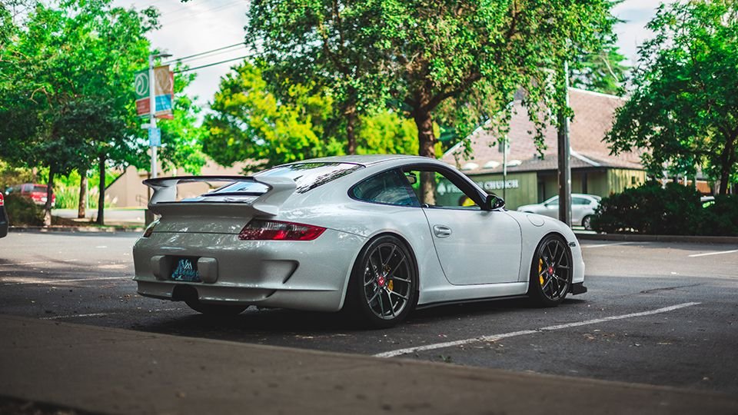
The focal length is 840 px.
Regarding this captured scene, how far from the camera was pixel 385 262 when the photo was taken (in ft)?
22.3

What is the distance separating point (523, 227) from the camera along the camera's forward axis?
8.15 m

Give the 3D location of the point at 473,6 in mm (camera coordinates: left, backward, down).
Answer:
(-3027, -24531, -5842)

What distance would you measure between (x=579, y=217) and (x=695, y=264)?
68.2 feet

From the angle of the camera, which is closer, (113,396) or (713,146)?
(113,396)

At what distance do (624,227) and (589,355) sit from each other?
67.4ft

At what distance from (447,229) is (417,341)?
58.6 inches

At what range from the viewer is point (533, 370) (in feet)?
16.8

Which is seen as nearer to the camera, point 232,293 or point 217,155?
point 232,293

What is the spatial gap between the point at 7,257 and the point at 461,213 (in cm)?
1129

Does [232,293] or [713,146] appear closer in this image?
[232,293]

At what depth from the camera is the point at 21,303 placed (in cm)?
858

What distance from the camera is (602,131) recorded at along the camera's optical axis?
47625 millimetres

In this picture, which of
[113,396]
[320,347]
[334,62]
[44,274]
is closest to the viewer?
[113,396]

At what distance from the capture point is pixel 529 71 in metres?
25.8

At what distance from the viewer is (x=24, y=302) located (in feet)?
28.3

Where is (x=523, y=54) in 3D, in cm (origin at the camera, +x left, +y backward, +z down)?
(-460, -2519, -455)

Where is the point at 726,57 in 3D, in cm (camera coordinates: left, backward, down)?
(-1110, -2617, -466)

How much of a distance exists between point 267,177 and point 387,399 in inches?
132

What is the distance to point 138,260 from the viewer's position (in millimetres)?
6969

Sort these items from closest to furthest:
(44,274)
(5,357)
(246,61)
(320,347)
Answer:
(5,357) → (320,347) → (44,274) → (246,61)

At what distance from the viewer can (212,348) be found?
198 inches

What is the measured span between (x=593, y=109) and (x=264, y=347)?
4602cm
